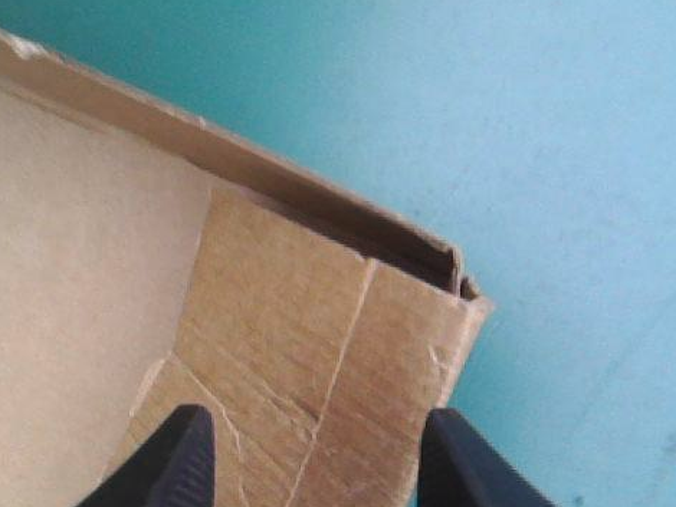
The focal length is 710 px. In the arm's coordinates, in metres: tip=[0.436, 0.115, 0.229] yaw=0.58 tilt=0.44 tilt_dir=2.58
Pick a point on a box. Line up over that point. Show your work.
Box: pixel (81, 262)
Going straight down, the gripper lands at: (386, 370)
Offset right in the picture ≈ -0.125 m
Offset up in the picture ≈ 0.040 m
Picture right, in the arm's axes = (cos(yaw), sin(yaw)) = (cos(0.58), sin(0.58)) = (0.836, 0.548)
Picture up, in the arm's axes = (-sin(yaw), cos(yaw)) = (-0.548, 0.836)
Move = offset right × picture right + offset up × picture up = -0.125 × (0.836, 0.548) + 0.040 × (-0.548, 0.836) = (-0.126, -0.035) m
Goal = tip + move = (0.436, 0.115) + (-0.126, -0.035) = (0.310, 0.080) m
Length of the move = √((-0.126)² + (-0.035)²) = 0.131 m
Already lined up (within 0.02 m)? 0.131 ≥ 0.02, so no
